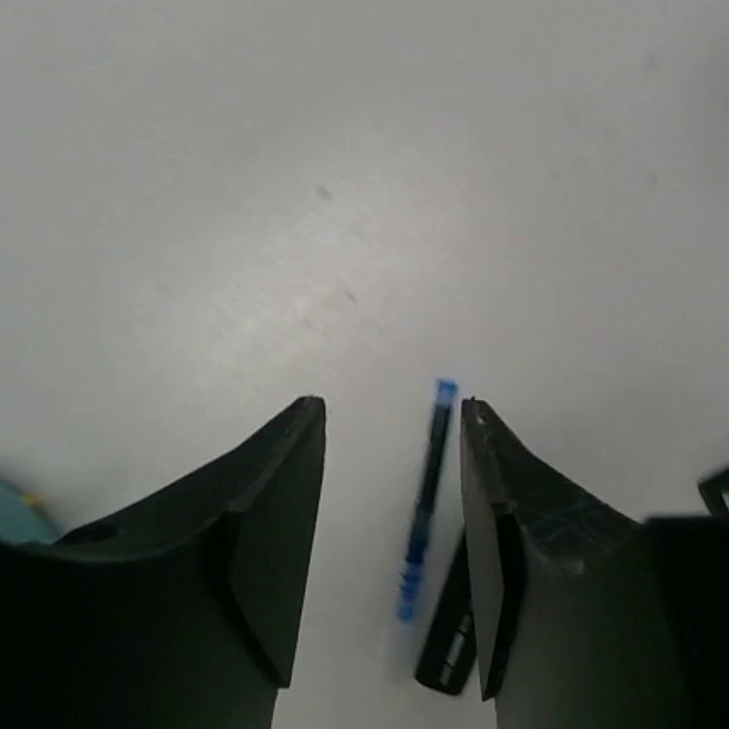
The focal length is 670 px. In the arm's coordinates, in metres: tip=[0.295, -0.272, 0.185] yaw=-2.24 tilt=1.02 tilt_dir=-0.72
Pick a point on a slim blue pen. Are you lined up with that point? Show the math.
Slim blue pen: pixel (428, 497)
Going straight down, the gripper lands at: (381, 420)
Error right in the picture: about 0.022 m
Error up in the picture: about -0.036 m
Picture right, in the arm's axes = (cos(yaw), sin(yaw)) = (cos(-2.24), sin(-2.24)) = (-0.620, -0.784)
Picture up, in the arm's axes = (-sin(yaw), cos(yaw)) = (0.784, -0.620)
Move = error right * picture right + error up * picture up = 0.022 * (-0.620, -0.784) + (-0.036) * (0.784, -0.620) = (-0.042, 0.005) m
Goal = tip + move = (0.295, -0.272) + (-0.042, 0.005) = (0.253, -0.267) m
Length of the move = sqrt((-0.042)^2 + 0.005^2) = 0.042 m
Lined up (within 0.02 m)? 0.042 >= 0.02, so no
